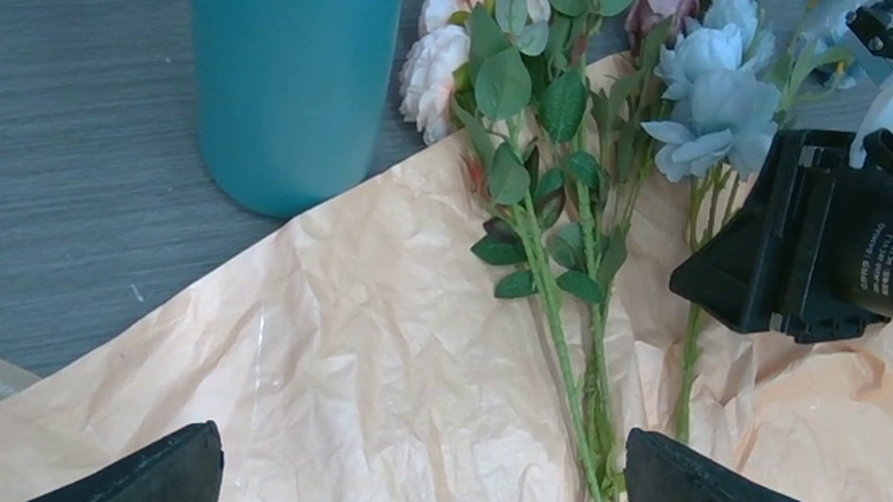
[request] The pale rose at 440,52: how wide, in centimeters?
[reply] About 3.3cm
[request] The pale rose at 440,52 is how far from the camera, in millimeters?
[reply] About 391mm
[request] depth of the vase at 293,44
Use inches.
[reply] About 10.3in
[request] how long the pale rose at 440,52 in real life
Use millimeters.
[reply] About 58mm
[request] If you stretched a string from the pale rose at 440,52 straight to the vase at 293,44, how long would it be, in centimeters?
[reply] About 15.0cm
